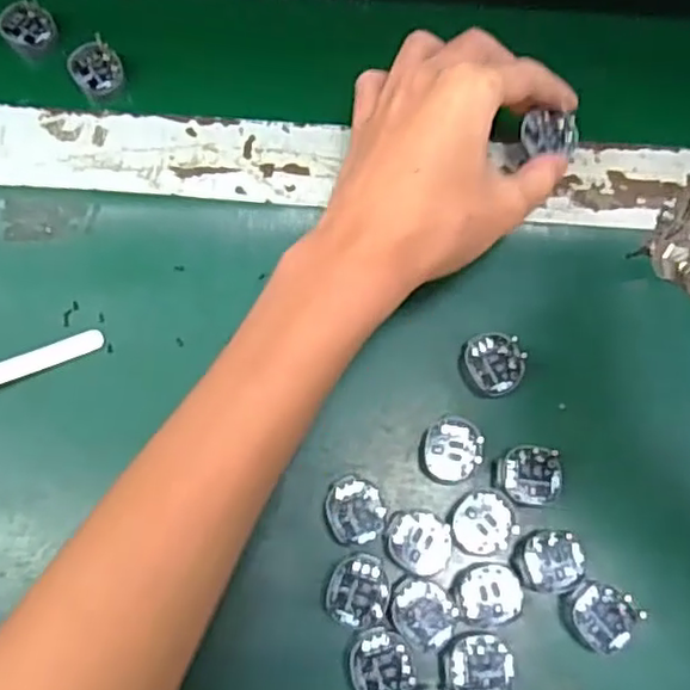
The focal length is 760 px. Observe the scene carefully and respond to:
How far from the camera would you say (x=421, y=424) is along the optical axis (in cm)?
34.5

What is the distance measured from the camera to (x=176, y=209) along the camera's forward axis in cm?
37.2

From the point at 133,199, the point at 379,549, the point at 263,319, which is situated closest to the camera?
the point at 263,319

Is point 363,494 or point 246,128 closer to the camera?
point 363,494

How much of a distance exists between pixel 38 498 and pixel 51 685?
0.113 metres

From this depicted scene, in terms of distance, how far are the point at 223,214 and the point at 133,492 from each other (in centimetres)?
15.6

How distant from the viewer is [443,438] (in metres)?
0.341

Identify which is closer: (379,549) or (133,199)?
(379,549)

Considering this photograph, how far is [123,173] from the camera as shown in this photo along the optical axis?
377 millimetres

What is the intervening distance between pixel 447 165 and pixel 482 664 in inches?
7.92

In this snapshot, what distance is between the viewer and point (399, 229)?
289 millimetres

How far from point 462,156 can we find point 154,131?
173 millimetres

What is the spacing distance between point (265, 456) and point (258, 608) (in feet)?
0.263

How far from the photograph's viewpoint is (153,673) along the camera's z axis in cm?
25.7

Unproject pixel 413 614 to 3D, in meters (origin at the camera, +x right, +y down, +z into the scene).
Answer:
(0.028, 0.109, 0.323)

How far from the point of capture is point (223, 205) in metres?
0.374

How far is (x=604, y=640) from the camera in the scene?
0.321m

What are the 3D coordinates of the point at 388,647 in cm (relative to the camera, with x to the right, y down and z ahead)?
(1.8, 12.1, 31.9)

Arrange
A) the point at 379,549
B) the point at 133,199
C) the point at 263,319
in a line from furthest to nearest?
the point at 133,199 → the point at 379,549 → the point at 263,319

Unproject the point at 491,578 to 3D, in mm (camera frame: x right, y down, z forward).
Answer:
(61, 96, 327)

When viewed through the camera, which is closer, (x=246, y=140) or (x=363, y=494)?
(x=363, y=494)

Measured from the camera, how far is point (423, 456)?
1.112ft

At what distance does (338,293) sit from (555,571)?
15.5 centimetres
